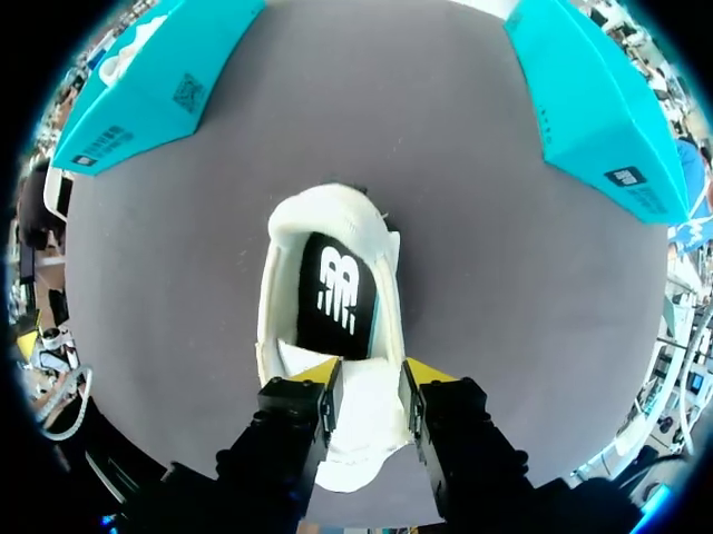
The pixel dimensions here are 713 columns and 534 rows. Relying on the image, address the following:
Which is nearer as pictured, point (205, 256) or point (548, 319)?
point (205, 256)

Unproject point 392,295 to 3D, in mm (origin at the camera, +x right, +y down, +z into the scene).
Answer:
(10, 11, 118)

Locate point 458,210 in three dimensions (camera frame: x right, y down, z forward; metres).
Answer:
(0.078, -0.058, 0.200)

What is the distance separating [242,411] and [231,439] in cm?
7.5

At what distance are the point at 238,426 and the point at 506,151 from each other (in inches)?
17.67

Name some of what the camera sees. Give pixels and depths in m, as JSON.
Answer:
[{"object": "black insole", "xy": [335, 292], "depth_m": 0.164}]

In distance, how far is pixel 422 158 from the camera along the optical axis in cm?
19.4

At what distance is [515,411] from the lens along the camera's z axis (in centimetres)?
22.7

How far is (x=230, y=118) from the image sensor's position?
7.06 inches

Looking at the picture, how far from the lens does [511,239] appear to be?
205 mm

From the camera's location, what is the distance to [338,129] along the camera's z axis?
18.8 centimetres

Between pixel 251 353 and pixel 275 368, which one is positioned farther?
pixel 251 353

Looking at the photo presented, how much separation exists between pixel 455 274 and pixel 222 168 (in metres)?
0.25

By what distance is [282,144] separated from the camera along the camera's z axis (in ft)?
0.61

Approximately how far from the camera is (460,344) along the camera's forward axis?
0.21 metres

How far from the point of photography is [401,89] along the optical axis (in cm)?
18.5

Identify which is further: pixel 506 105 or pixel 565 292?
pixel 565 292

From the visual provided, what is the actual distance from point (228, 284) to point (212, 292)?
0.03 meters
